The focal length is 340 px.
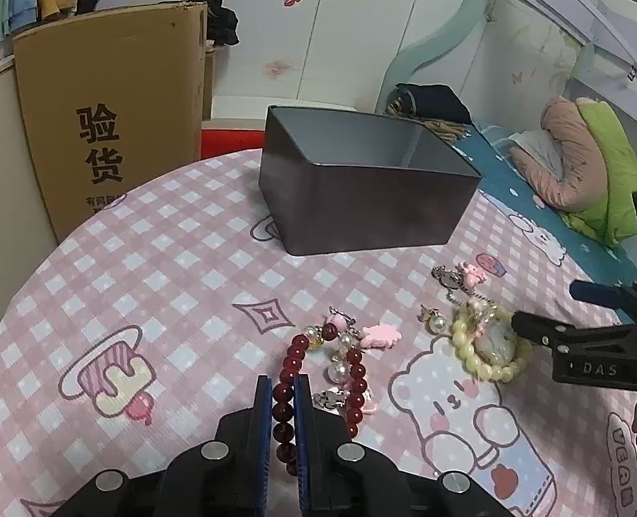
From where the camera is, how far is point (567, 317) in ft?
0.84

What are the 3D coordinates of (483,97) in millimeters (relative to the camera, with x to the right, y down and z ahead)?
(901, -890, 1554)

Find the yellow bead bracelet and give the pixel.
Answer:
[491, 342]

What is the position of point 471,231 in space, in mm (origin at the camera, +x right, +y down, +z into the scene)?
(147, -29, 305)

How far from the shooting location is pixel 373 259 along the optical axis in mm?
241

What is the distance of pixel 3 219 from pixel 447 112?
63.01 inches

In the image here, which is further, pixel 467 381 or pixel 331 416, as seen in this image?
pixel 467 381

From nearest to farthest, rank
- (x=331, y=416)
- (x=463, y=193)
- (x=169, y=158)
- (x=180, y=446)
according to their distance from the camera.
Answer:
1. (x=331, y=416)
2. (x=180, y=446)
3. (x=463, y=193)
4. (x=169, y=158)

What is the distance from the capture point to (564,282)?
0.29 meters

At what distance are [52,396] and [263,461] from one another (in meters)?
0.13

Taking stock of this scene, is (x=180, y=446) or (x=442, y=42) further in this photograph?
(x=442, y=42)

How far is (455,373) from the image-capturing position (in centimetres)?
18.6

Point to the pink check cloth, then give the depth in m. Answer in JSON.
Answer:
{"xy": [172, 283], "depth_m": 0.187}

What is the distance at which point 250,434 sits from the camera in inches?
3.21

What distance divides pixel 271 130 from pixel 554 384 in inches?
10.94

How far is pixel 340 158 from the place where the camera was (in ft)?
0.97

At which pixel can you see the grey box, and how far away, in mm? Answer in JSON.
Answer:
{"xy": [361, 201], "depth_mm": 209}

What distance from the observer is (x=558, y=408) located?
0.594 ft

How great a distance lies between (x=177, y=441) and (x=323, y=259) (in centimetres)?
14.5

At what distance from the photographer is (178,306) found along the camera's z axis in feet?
0.58

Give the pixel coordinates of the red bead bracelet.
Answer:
(358,379)
